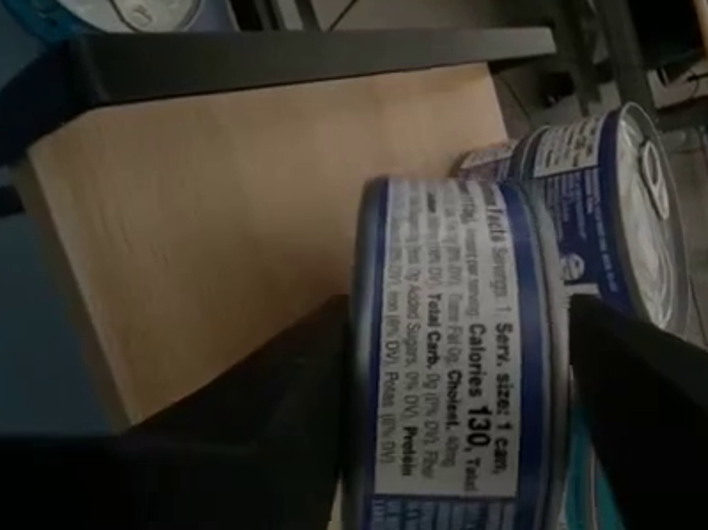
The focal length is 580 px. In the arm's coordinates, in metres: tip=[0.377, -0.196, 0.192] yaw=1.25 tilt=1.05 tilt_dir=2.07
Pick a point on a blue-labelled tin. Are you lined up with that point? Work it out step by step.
Blue-labelled tin: pixel (455, 360)
Going straight down, the gripper lands at: (51, 367)
Error right in the picture ≈ -0.022 m, ignoring height (the point only appears right of the landing spot because of the viewpoint)
Error up in the picture ≈ -0.010 m
Picture right, in the arm's axes = (cos(yaw), sin(yaw)) = (cos(1.25), sin(1.25)) = (0.315, 0.949)
Picture up, in the arm's axes = (-sin(yaw), cos(yaw)) = (-0.949, 0.315)
Move = error right * picture right + error up * picture up = -0.022 * (0.315, 0.949) + (-0.010) * (-0.949, 0.315) = (0.003, -0.024) m
New position = tip + move = (0.377, -0.196) + (0.003, -0.024) = (0.380, -0.220) m
Distance to move = sqrt(0.003^2 + (-0.024)^2) = 0.024 m
Lined up (within 0.02 m)? 0.024 >= 0.02, so no
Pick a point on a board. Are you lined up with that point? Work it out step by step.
Board: pixel (243, 201)
Going straight down, the gripper lands at: (51, 367)
Error right in the picture ≈ -0.015 m, ignoring height (the point only appears right of the landing spot because of the viewpoint)
Error up in the picture ≈ 0.032 m
Picture right, in the arm's axes = (cos(yaw), sin(yaw)) = (cos(1.25), sin(1.25)) = (0.315, 0.949)
Picture up, in the arm's axes = (-sin(yaw), cos(yaw)) = (-0.949, 0.315)
Move = error right * picture right + error up * picture up = -0.015 * (0.315, 0.949) + 0.032 * (-0.949, 0.315) = (-0.035, -0.004) m
New position = tip + move = (0.377, -0.196) + (-0.035, -0.004) = (0.342, -0.200) m
Distance to move = sqrt((-0.035)^2 + (-0.004)^2) = 0.035 m
Lined up (within 0.02 m)? 0.035 >= 0.02, so no
